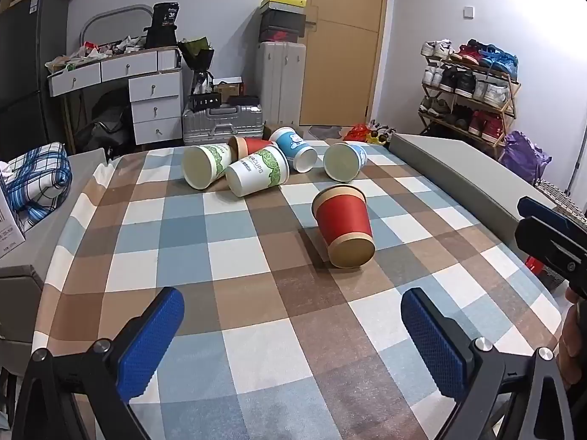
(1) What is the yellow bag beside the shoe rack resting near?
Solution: The bag beside the shoe rack is purple, not yellow, and it is near the right-hand wall.
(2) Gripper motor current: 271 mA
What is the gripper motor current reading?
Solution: 271 mA
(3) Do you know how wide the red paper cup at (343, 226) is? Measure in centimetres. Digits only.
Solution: 5.8
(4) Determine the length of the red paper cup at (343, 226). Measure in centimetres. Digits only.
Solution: 10.0
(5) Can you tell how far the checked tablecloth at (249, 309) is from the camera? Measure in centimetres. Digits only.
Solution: 23.5
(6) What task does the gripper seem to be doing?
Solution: Picking up or gathering paper cups
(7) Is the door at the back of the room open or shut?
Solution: Shut
